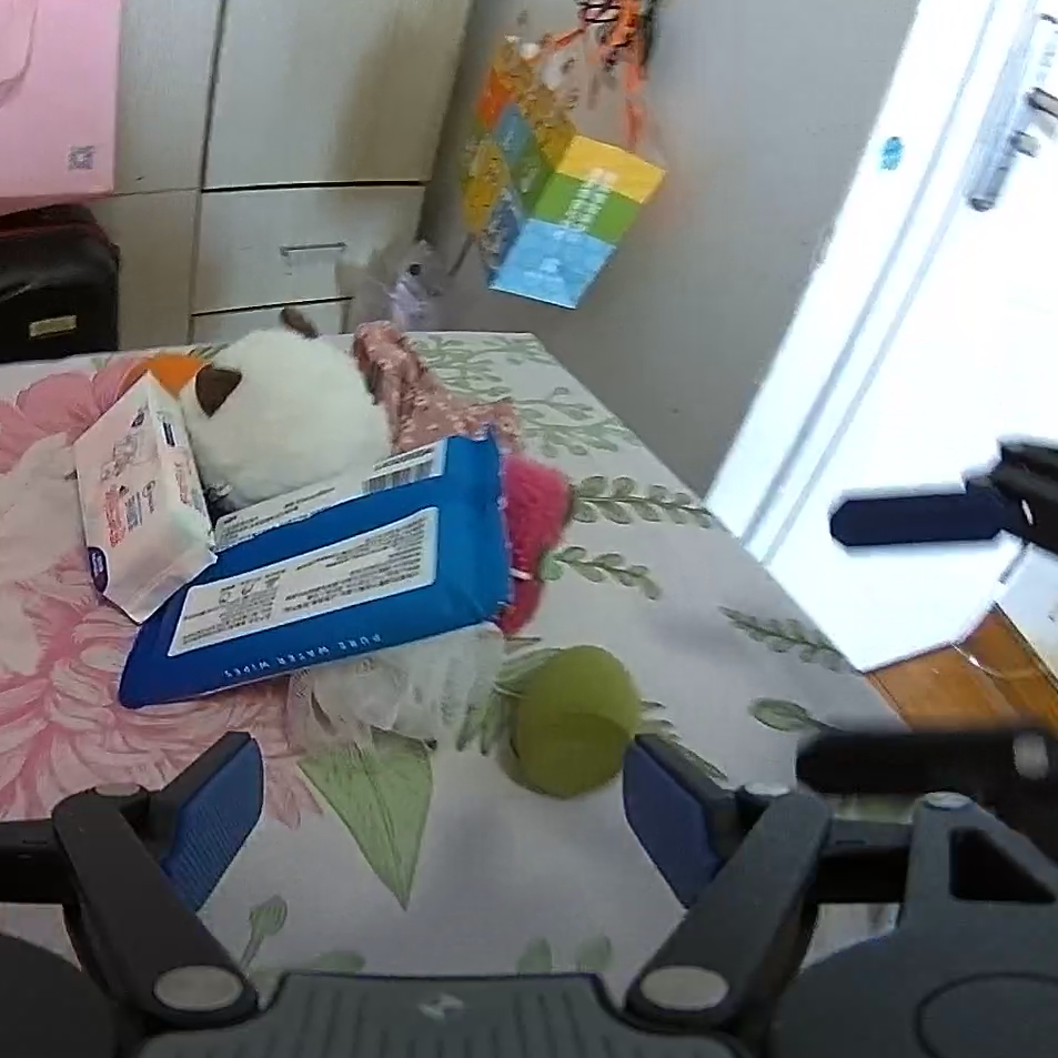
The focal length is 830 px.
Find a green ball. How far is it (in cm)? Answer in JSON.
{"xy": [576, 719], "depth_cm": 24.5}
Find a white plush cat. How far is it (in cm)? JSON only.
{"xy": [293, 415], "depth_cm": 28.4}
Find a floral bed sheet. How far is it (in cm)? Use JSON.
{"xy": [4, 535], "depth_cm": 28.5}
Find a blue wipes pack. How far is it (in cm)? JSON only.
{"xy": [326, 593], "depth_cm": 23.0}
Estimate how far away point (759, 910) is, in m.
0.07
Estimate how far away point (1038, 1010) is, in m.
0.05
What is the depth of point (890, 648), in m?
1.28
